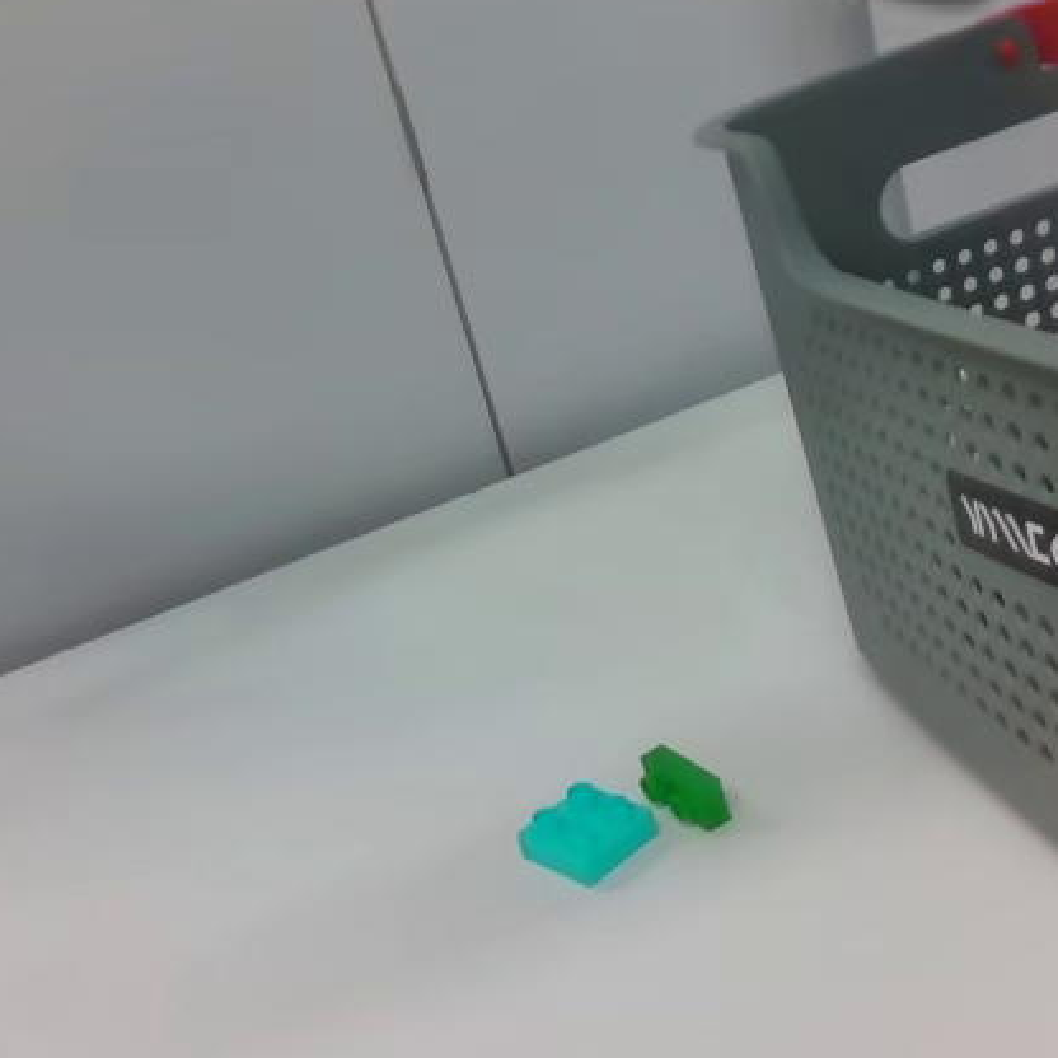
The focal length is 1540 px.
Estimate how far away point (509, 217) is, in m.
0.848
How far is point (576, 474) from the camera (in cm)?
82.0
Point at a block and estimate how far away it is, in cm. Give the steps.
Location: (588, 832)
Edges: (542, 866), (629, 799)
Apparent size = √((629 − 542)² + (866 − 799)²) = 110 px
Physical size ≈ 3.5 cm
Distance = focal length × physical size / apparent size = 1540 × 3.5 / 110 = 49.0 cm
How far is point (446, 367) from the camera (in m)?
0.862
